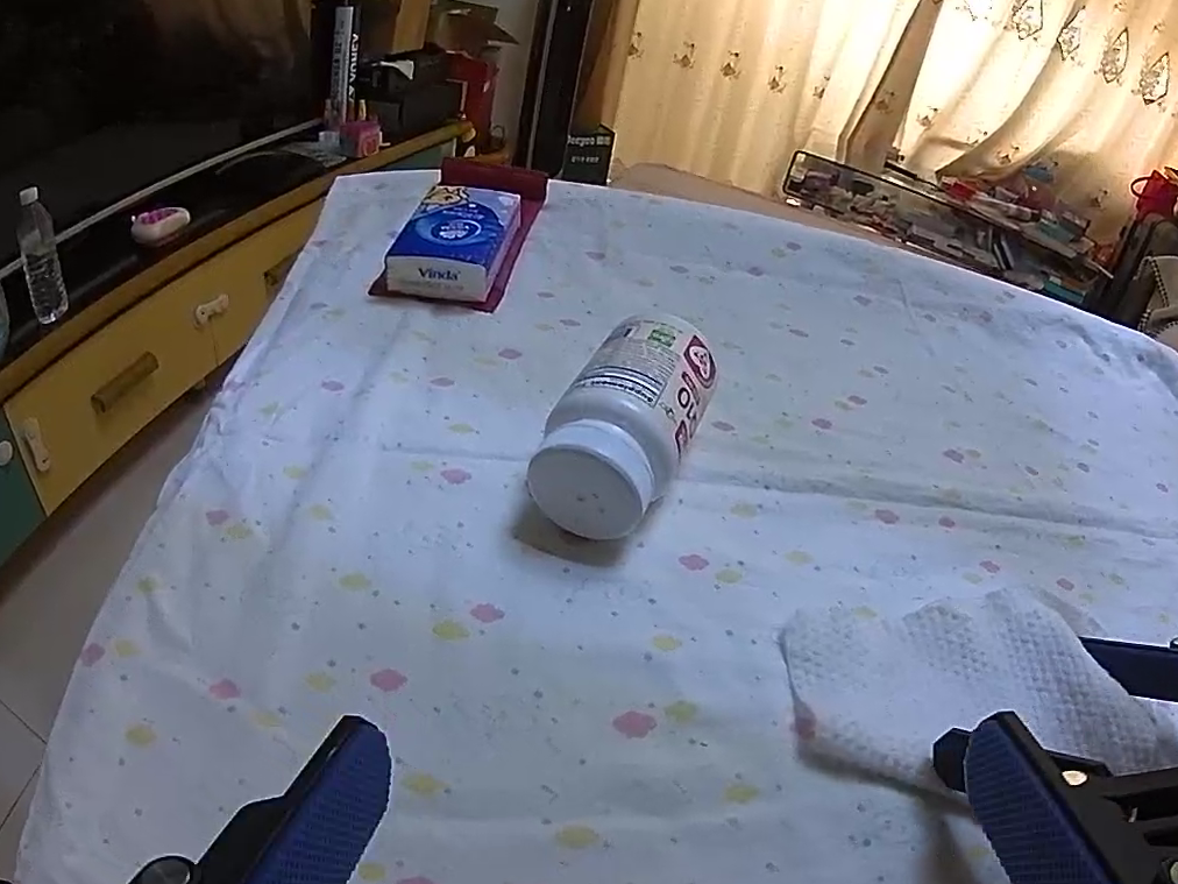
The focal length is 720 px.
If this photo were rotated 90 degrees counterclockwise, would the white cloth located at [879, 690] end up nearer the bottom or top?

top

If the robot grabbed at the view's centre and missed the white cloth located at [879, 690], which way should the next attempt move, right or left?

right

